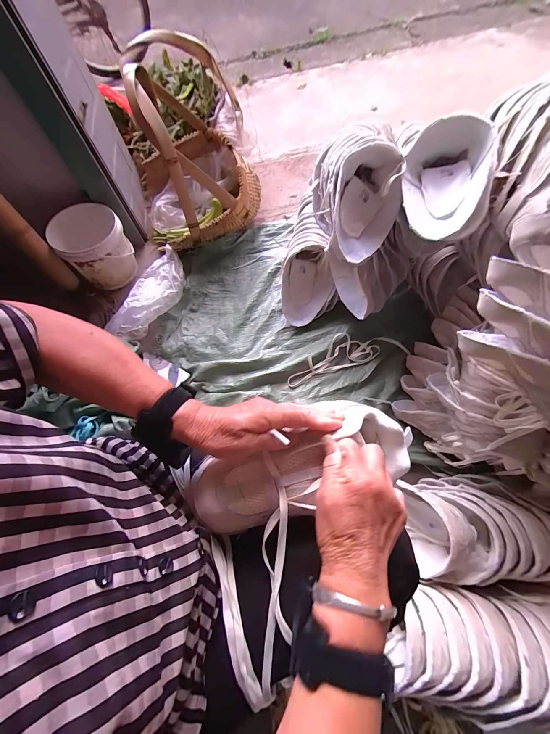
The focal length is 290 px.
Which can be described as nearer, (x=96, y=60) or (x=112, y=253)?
(x=112, y=253)

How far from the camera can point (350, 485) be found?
25.2 cm

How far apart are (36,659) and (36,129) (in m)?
0.994

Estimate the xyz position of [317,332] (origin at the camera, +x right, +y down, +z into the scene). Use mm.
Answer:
(124, -102, 854)

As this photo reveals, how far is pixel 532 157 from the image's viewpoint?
491 mm

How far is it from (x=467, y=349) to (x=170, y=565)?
0.482m

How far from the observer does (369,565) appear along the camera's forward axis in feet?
0.752

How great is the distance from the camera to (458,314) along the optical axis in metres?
0.725

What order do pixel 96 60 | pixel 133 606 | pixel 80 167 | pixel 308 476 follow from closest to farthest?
1. pixel 133 606
2. pixel 308 476
3. pixel 80 167
4. pixel 96 60

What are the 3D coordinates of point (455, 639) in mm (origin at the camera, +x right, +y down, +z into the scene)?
(291, 440, 463)

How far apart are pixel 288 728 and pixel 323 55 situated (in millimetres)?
2555

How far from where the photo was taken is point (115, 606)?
0.613 ft

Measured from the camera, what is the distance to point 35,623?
6.19 inches

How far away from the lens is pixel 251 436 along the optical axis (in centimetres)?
28.2

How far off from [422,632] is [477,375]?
44.5 centimetres

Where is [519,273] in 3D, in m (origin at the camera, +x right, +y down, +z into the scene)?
(0.324, -0.124, 0.387)

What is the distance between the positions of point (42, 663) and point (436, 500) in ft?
1.942

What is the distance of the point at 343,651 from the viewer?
7.90 inches

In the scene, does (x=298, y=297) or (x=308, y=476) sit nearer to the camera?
(x=308, y=476)

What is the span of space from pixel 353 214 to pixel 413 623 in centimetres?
75.6

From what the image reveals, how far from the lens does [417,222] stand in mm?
531

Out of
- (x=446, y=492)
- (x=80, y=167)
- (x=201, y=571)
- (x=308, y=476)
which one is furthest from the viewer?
(x=80, y=167)

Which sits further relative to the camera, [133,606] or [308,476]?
[308,476]
